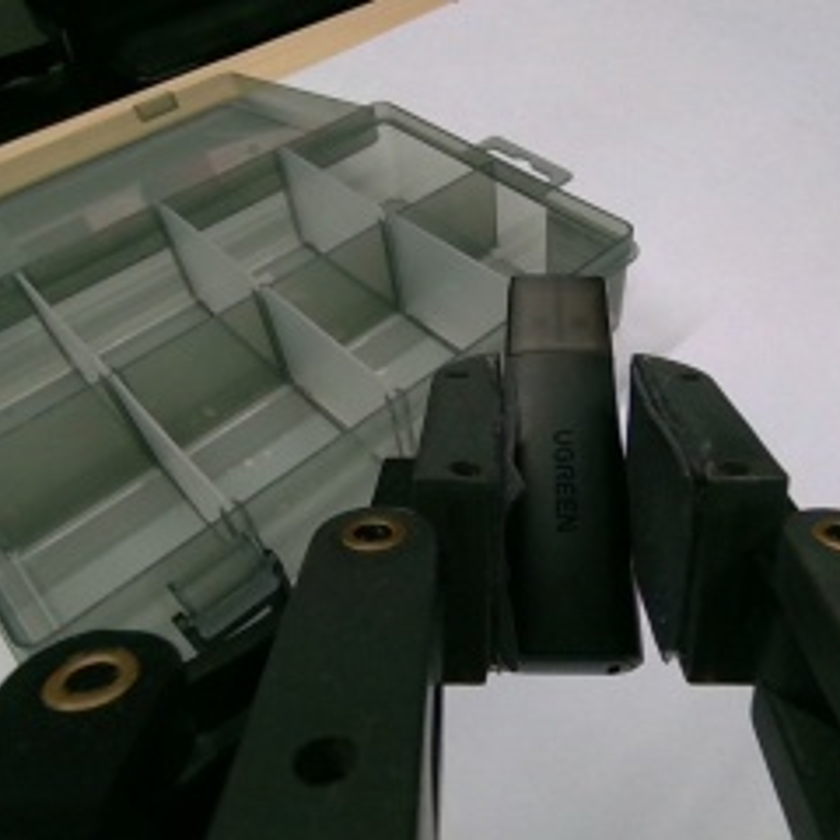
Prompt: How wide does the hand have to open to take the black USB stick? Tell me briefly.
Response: I'd estimate 1.2 cm.

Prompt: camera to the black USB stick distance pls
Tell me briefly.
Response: Estimated at 8.6 cm.

